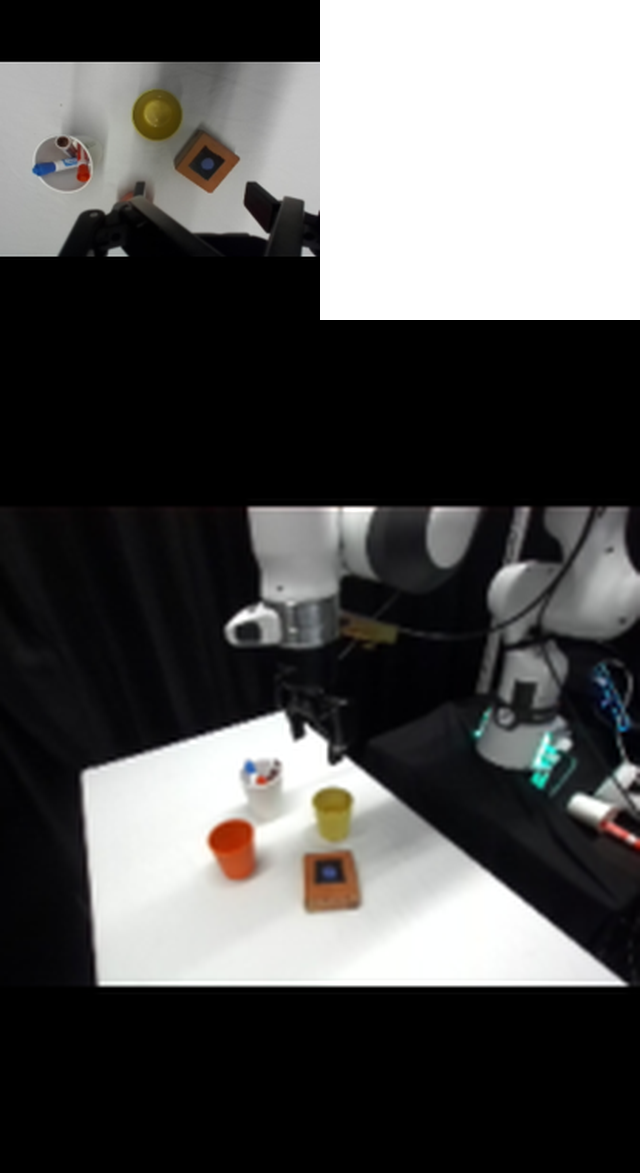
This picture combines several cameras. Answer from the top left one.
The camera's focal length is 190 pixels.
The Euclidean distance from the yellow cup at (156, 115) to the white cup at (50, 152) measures 0.203 m.
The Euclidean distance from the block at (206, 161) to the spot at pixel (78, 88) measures 0.285 m.
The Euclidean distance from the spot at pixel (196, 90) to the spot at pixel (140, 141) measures 0.151 m.
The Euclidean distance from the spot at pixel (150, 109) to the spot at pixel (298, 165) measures 0.336 m.
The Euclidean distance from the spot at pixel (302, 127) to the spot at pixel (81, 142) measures 0.421 m.
